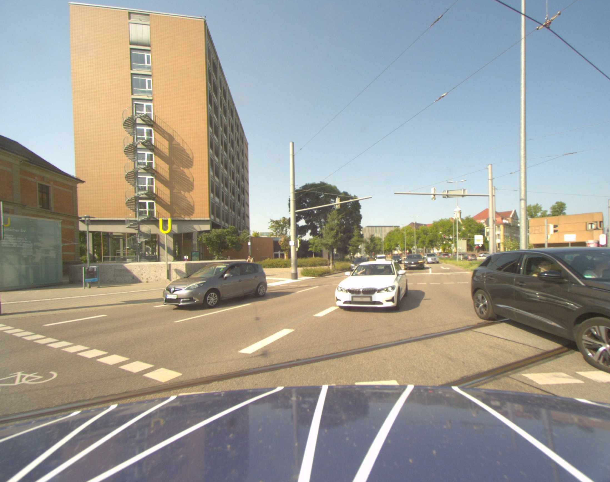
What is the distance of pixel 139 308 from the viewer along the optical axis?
10.5 metres

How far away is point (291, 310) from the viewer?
8.42 m

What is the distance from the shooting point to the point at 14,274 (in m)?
15.3

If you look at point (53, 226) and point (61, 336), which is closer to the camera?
point (61, 336)

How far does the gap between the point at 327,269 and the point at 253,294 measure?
671 inches

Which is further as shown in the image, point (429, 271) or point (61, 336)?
point (429, 271)

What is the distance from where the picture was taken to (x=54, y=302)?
12.0 metres

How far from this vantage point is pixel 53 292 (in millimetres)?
15216

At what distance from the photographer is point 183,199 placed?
4028cm

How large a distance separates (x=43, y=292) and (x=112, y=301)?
20.6ft

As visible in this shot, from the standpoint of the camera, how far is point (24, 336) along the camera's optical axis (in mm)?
6877

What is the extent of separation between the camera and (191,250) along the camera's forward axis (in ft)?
145

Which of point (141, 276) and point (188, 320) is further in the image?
point (141, 276)

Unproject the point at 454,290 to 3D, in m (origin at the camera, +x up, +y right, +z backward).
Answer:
(-2.33, 7.09, -11.19)

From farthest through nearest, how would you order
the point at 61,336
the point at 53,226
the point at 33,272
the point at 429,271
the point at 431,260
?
the point at 431,260 > the point at 429,271 > the point at 53,226 > the point at 33,272 > the point at 61,336

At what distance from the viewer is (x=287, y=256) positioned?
45854mm

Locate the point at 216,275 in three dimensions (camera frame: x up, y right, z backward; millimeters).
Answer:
(-1547, -3738, -11168)

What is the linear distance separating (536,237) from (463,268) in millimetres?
33373

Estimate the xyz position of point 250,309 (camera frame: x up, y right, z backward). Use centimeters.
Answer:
(-246, -189, -904)

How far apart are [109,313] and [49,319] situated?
5.12 feet

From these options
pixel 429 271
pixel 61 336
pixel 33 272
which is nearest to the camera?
pixel 61 336

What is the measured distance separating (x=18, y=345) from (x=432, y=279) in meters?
18.3

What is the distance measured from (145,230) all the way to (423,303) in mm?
42226
